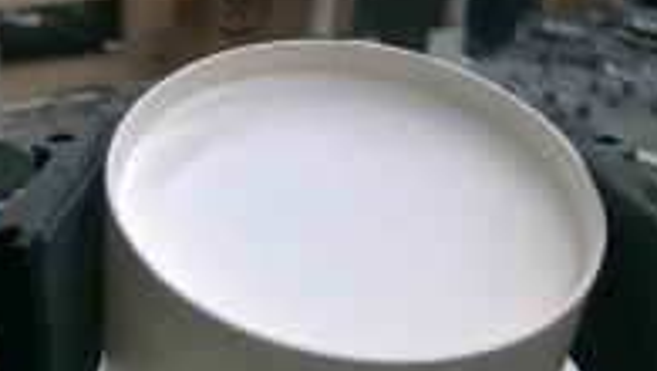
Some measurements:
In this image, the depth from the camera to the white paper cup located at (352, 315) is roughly 7.4 centimeters.
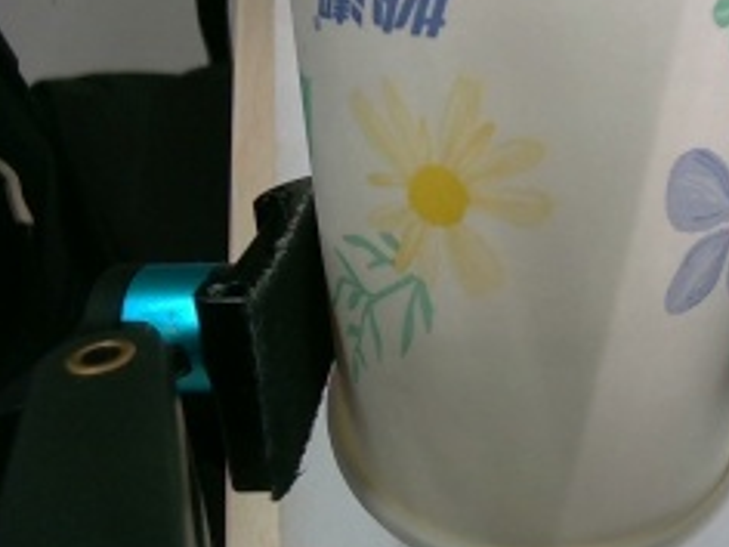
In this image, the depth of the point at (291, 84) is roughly 21.7 centimeters.
